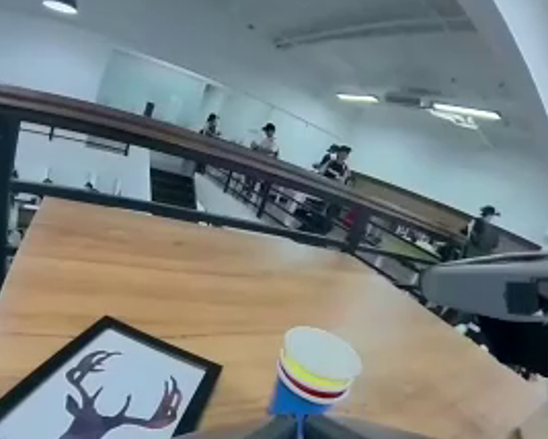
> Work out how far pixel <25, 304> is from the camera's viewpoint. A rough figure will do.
The depth is 0.3 m.
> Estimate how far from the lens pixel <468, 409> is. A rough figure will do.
Depth: 0.4 m.
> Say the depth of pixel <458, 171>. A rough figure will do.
It's about 5.1 m away.
